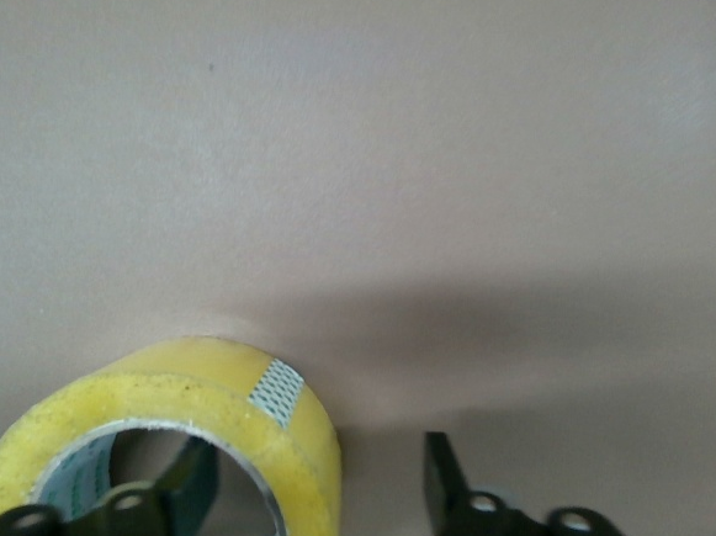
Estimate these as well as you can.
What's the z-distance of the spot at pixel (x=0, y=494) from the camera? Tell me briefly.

Its depth is about 131 mm.

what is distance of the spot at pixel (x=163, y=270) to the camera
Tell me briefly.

Close to 189 mm.

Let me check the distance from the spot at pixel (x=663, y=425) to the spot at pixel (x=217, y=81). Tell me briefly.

My estimate is 223 mm.

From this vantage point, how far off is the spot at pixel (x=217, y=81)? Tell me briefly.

Around 186 mm.

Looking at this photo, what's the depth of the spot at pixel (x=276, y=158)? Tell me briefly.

It's 187 mm away.

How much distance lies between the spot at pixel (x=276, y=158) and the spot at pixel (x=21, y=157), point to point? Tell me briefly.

~102 mm

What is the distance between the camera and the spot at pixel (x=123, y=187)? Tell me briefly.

Its depth is about 188 mm.

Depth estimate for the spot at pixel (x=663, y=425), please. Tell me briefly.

Around 188 mm.

